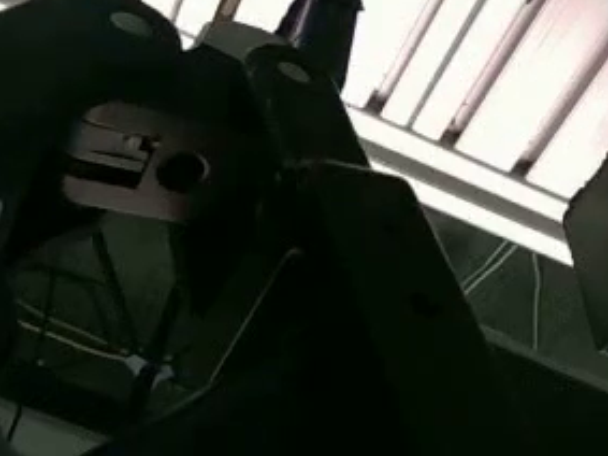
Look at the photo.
> From this vantage point, how far off is the point at (x=267, y=239)? In mm, please.
96
> What's the depth of the point at (x=50, y=37) in this frame? In mm, please.
97
> What's the as-the-crow-flies distance from the point at (x=544, y=119) to the point at (x=145, y=158)? In mm, please.
327
> Give the depth of the point at (x=553, y=224) relative to the camera. In mm, please.
433
> What's the depth of the point at (x=544, y=119) in this frame? In mm, please.
396
> Guess how far the point at (x=374, y=93) is from the lens. In mm, please.
402
